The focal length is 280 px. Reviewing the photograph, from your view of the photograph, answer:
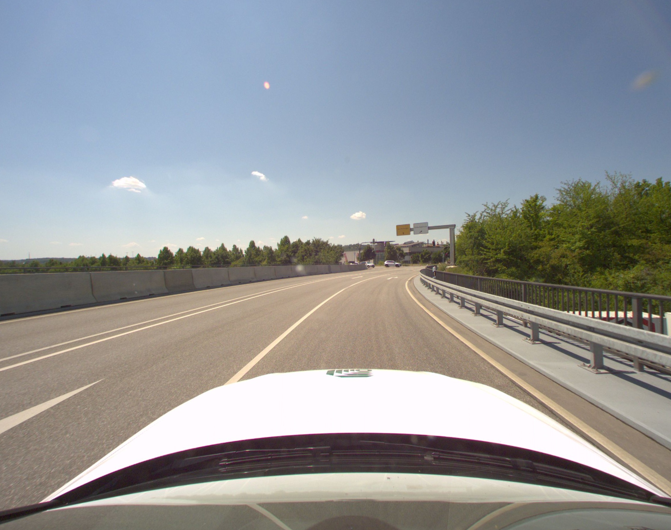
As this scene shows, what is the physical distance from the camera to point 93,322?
7.84 meters

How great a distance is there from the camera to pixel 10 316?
817 centimetres

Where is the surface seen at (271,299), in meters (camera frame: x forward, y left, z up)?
(12.42, 2.79, -1.50)

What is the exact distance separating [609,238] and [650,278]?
546 cm

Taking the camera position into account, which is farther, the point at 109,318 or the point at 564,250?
the point at 564,250

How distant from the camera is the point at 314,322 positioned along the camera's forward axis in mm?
7585

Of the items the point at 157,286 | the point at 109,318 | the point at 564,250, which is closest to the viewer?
the point at 109,318

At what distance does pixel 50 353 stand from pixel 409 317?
7.75 metres

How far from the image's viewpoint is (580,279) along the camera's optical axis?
26.8 meters

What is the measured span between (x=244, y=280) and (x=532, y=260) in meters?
29.1

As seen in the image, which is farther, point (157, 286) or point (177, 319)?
point (157, 286)

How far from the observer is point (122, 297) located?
1158 cm

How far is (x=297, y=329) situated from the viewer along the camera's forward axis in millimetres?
6678

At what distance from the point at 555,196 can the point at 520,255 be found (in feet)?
25.7

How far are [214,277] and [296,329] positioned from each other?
13118mm

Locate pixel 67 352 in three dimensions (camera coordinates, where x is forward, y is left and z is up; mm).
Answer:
(5083, 4681, -1516)

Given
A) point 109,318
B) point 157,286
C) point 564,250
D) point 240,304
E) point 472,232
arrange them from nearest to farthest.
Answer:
point 109,318
point 240,304
point 157,286
point 564,250
point 472,232

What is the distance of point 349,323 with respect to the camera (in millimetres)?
7273

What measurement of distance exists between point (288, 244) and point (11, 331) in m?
64.5

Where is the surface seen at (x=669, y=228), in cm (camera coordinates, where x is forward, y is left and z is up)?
(2666, -3340, 361)

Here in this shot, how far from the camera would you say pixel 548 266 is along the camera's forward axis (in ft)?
91.9

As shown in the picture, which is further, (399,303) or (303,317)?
(399,303)

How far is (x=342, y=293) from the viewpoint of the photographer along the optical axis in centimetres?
1453
